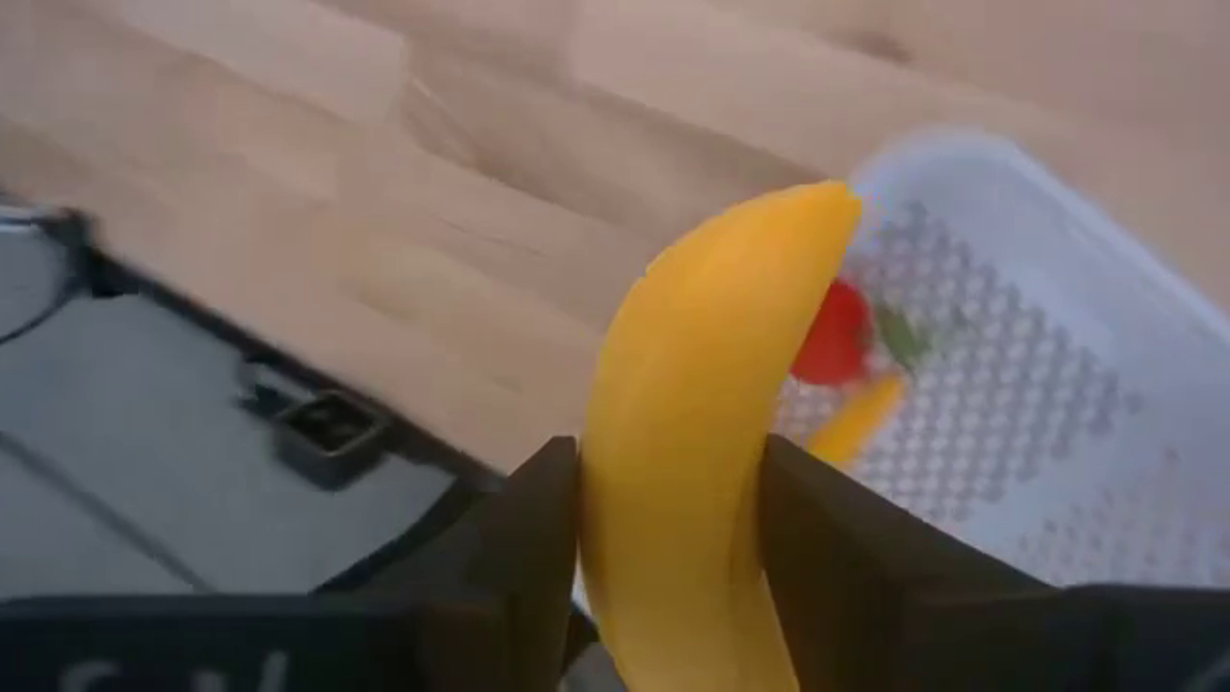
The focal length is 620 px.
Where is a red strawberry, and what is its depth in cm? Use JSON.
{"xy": [831, 362], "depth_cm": 24.1}
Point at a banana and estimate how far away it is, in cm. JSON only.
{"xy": [706, 333], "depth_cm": 8.7}
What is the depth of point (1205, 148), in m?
0.187
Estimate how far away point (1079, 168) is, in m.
0.200
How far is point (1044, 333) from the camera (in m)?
0.217
